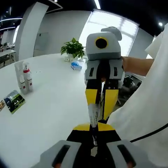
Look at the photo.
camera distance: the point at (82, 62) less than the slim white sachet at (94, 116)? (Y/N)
N
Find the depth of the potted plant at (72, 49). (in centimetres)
approx. 98.6 centimetres
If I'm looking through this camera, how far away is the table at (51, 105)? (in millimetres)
approx. 343 millimetres
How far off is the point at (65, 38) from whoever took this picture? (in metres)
approx. 2.262 metres
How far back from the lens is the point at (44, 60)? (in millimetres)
approx. 927 millimetres
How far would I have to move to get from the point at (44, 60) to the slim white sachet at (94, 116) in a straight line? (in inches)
approx. 43.2 inches
